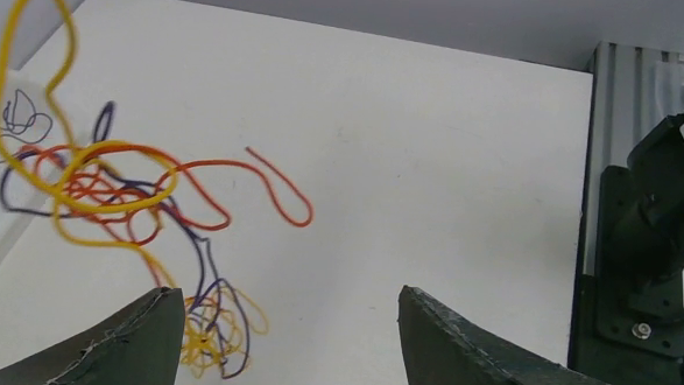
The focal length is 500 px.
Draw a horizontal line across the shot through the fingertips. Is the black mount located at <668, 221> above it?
yes
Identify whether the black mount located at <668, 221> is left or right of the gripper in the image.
right
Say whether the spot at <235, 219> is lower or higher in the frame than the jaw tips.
higher
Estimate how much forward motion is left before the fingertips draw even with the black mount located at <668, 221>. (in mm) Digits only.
156
